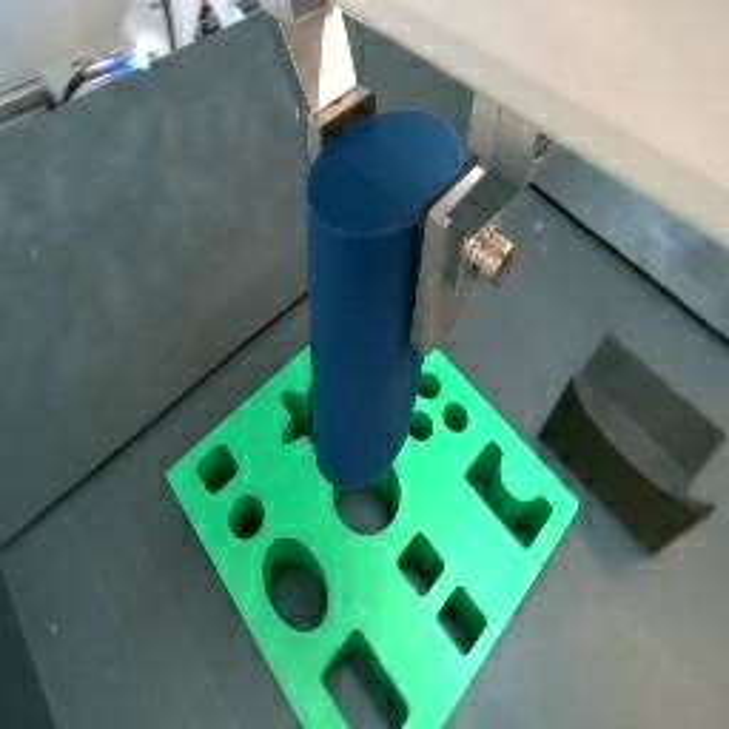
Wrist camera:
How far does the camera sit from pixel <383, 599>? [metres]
0.307 metres
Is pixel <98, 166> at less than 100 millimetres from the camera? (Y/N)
N
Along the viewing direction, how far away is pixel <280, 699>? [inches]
12.6 inches
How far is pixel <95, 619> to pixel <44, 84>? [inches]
30.8 inches
